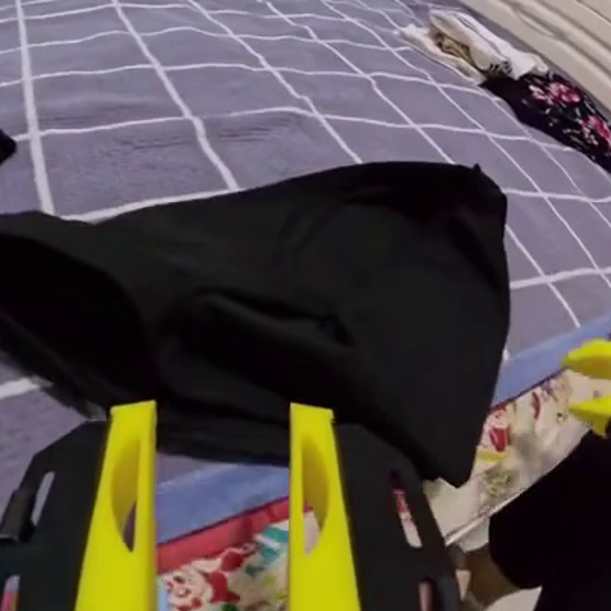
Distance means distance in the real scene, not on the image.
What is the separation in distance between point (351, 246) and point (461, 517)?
24.7 cm

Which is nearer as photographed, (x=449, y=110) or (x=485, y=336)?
(x=485, y=336)

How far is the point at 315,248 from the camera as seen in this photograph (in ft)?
1.25

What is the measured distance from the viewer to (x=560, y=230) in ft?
2.03

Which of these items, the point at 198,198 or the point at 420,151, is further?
the point at 420,151

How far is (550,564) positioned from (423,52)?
3.311ft

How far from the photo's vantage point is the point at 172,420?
23.5cm

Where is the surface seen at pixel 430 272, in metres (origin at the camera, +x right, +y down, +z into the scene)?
(0.117, -0.033, 0.401)

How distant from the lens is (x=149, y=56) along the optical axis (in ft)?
1.85

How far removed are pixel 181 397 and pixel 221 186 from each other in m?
0.24

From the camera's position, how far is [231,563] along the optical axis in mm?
213

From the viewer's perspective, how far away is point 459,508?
29.8 centimetres

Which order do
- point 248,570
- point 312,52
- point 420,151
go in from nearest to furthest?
point 248,570, point 420,151, point 312,52

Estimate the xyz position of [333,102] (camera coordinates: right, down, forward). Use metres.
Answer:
(0.050, -0.300, 0.614)

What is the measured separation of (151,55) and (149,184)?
0.33 meters

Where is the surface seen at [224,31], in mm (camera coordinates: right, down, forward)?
(-122, -510, 709)

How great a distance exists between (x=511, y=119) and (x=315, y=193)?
0.68 metres

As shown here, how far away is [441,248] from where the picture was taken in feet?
1.39

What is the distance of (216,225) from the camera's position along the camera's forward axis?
1.180 feet

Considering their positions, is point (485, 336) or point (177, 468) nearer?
point (177, 468)

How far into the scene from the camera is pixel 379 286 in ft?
1.22

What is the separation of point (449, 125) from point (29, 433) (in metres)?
0.75

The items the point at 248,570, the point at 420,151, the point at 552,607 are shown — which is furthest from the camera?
the point at 420,151
